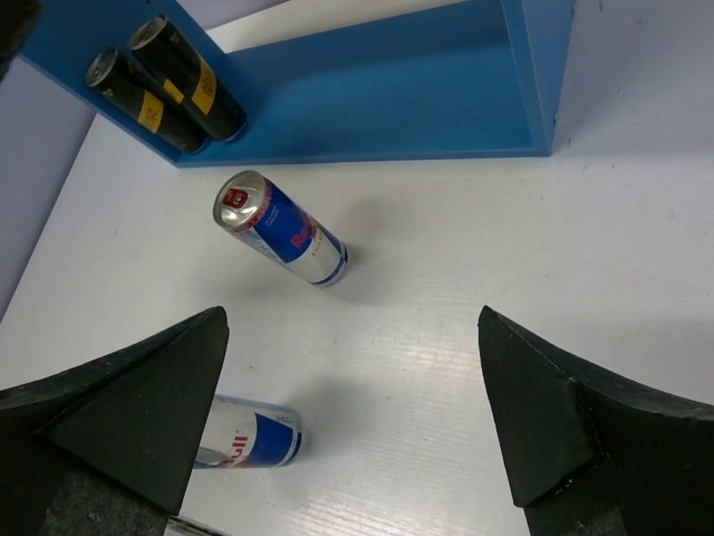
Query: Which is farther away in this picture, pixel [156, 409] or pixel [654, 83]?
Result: Pixel [654, 83]
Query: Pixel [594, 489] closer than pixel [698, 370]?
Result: Yes
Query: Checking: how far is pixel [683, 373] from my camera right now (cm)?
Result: 27.6 centimetres
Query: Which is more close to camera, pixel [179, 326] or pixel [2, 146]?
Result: Pixel [179, 326]
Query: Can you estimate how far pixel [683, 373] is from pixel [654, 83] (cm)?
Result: 23.4 centimetres
